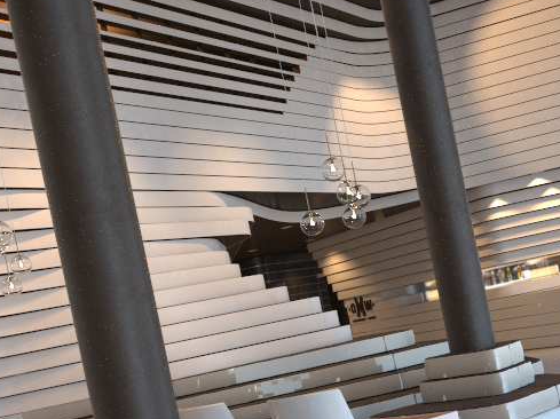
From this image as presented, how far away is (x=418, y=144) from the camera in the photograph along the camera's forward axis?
830 centimetres

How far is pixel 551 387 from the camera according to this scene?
25.1 ft

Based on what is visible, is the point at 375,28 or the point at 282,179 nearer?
the point at 282,179

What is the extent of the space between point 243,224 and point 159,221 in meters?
1.50

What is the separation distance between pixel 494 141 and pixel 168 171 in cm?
668

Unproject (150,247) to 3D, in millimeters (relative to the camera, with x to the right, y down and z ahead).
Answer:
(-1336, 395, 10447)

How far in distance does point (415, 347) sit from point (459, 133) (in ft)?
22.3

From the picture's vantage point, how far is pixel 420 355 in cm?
995

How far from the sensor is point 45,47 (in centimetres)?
444

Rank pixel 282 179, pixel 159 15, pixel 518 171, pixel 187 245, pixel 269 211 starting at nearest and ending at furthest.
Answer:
1. pixel 187 245
2. pixel 159 15
3. pixel 282 179
4. pixel 269 211
5. pixel 518 171

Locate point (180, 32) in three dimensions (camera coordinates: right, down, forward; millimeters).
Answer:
(-1152, -2005, 12038)

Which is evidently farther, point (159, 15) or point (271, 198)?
point (271, 198)

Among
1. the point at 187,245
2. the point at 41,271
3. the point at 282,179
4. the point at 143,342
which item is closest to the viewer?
the point at 143,342

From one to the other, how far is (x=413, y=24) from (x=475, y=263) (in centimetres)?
196

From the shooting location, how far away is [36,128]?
448 cm

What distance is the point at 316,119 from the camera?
1448 centimetres

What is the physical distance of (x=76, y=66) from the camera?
4.44 metres

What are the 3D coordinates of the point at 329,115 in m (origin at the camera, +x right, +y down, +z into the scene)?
(0.70, -1.32, 14.86)

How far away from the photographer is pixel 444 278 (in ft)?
26.9

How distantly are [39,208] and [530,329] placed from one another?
952cm

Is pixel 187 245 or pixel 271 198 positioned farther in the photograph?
pixel 271 198

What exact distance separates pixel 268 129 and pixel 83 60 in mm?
8784

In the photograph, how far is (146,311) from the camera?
14.4ft
